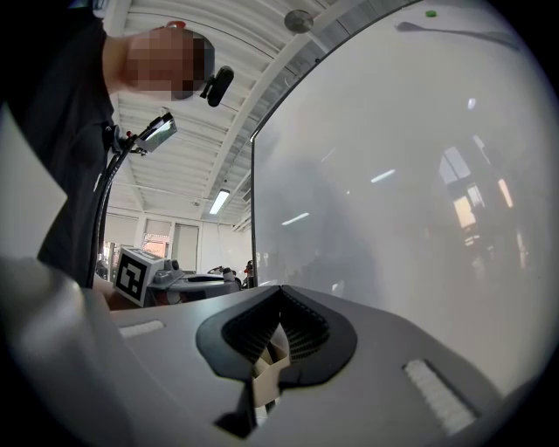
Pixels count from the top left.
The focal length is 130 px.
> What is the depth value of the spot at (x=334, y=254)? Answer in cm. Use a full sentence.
As far as I can tell, the spot at (x=334, y=254) is 18.4 cm from the camera.
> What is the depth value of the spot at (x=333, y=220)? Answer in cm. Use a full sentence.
As far as I can tell, the spot at (x=333, y=220) is 19.5 cm from the camera.
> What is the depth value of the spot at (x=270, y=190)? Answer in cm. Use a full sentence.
As far as I can tell, the spot at (x=270, y=190) is 35.5 cm from the camera.
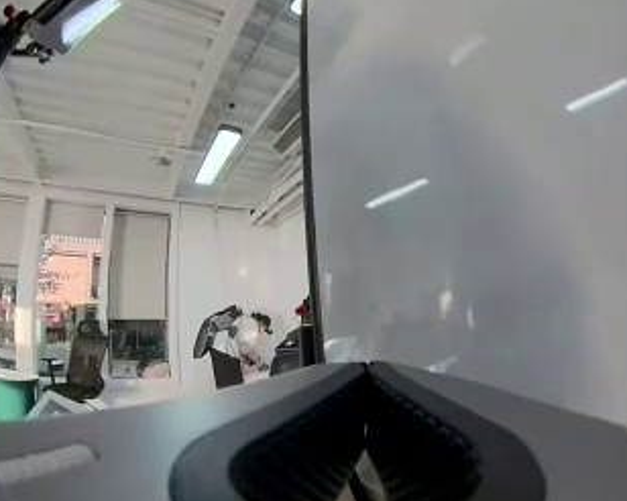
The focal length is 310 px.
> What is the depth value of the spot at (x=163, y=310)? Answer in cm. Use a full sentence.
As far as I can tell, the spot at (x=163, y=310) is 428.2 cm from the camera.
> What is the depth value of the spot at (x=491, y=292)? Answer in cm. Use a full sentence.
As far as I can tell, the spot at (x=491, y=292) is 18.1 cm from the camera.
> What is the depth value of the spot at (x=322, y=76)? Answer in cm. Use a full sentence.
As far as I can tell, the spot at (x=322, y=76) is 38.8 cm from the camera.
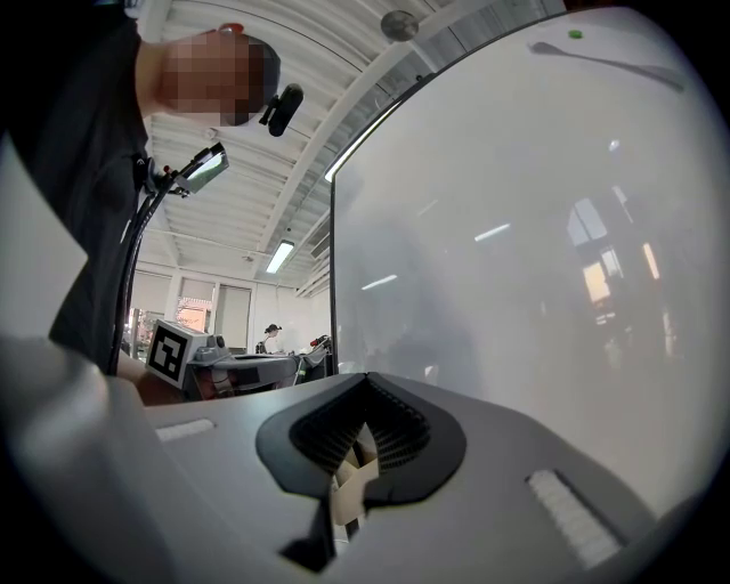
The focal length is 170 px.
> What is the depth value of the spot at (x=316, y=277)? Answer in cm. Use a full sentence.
As far as I can tell, the spot at (x=316, y=277) is 369.6 cm from the camera.
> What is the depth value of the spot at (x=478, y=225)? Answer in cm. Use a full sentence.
As far as I can tell, the spot at (x=478, y=225) is 17.8 cm from the camera.
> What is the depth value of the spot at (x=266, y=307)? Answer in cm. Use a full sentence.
As far as I can tell, the spot at (x=266, y=307) is 405.8 cm from the camera.
